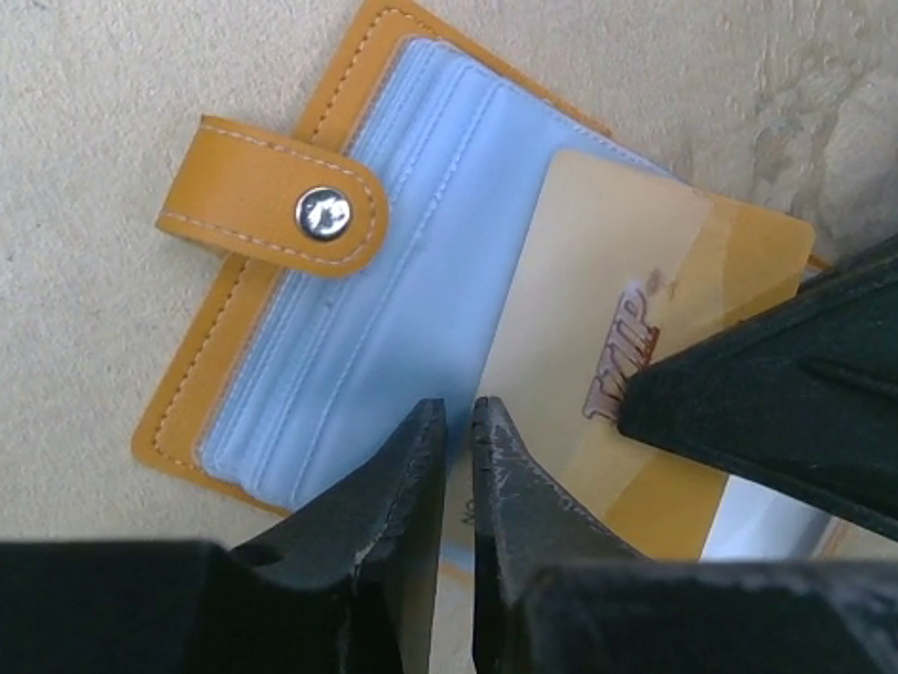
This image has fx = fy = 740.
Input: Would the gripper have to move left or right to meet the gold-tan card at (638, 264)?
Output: right
